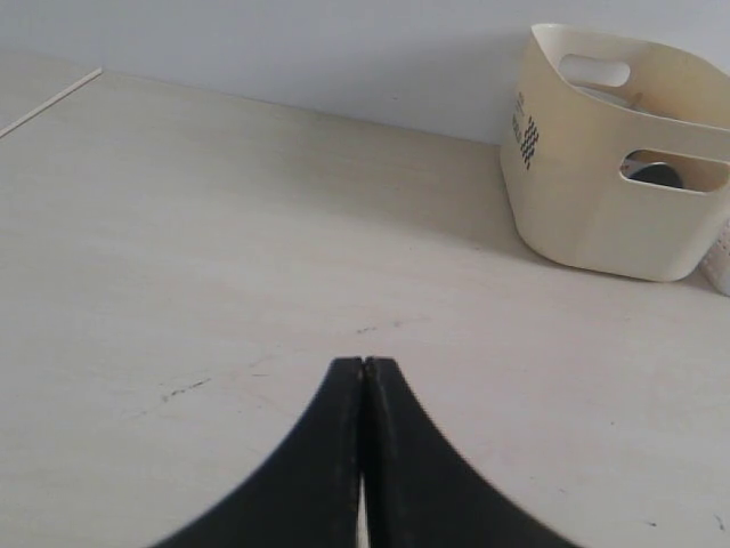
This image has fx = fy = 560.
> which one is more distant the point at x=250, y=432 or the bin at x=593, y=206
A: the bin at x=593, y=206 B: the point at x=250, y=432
A
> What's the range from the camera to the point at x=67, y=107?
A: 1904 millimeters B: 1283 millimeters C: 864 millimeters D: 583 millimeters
D
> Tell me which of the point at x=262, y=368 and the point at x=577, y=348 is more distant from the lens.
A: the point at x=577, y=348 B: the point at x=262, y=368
A
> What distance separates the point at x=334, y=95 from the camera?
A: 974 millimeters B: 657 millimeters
B
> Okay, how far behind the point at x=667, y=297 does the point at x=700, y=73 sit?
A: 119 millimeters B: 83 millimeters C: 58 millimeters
B
